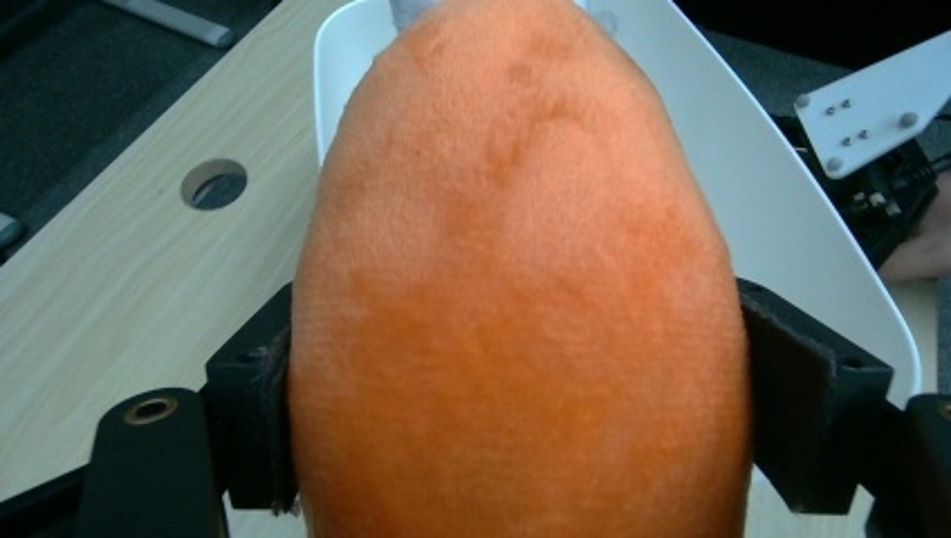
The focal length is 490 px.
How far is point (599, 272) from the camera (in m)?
0.063
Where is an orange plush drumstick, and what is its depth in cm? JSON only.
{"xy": [519, 384], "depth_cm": 6.0}
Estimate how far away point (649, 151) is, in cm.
6.9
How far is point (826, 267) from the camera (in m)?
0.193
